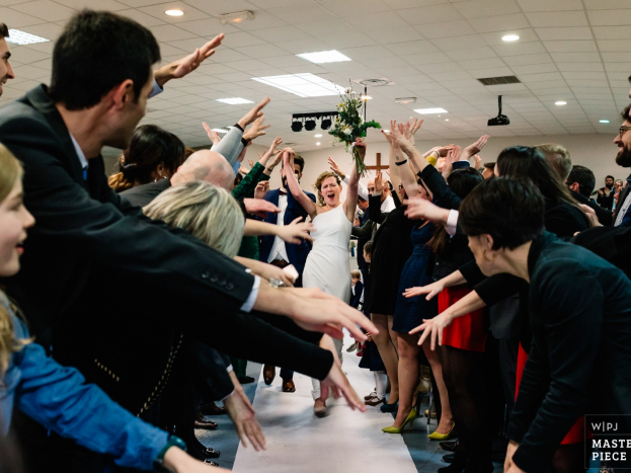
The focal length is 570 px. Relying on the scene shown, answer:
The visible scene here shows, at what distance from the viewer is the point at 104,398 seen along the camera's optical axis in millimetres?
966

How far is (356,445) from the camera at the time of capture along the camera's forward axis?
11.6ft

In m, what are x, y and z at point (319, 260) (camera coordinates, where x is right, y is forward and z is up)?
(0.03, 4.31, -0.18)

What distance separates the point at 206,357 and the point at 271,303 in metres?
0.54

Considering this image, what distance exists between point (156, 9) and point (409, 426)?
209 inches

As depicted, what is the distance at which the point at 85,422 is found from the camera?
3.07 ft

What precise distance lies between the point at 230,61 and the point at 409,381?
6.32 m

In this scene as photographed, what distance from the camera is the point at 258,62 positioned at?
340 inches

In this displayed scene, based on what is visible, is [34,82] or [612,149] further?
[612,149]

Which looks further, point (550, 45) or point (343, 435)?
point (550, 45)

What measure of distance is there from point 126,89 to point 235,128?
1794mm

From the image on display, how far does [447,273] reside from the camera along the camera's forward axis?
323 centimetres

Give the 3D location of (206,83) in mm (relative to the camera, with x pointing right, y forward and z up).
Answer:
(-1890, 9813, 2642)

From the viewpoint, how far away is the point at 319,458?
3319 millimetres

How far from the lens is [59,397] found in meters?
0.93

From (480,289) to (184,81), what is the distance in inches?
334

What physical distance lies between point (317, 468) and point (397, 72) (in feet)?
24.0

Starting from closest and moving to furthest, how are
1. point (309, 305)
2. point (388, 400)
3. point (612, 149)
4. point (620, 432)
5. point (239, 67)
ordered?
point (309, 305), point (620, 432), point (388, 400), point (239, 67), point (612, 149)

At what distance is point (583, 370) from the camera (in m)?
1.51

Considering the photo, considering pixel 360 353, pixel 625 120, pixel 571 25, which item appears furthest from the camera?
pixel 571 25

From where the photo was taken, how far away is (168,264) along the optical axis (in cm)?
103

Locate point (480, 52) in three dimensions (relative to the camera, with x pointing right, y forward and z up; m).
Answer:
(2.31, 8.00, 2.57)

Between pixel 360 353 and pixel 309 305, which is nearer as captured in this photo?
pixel 309 305
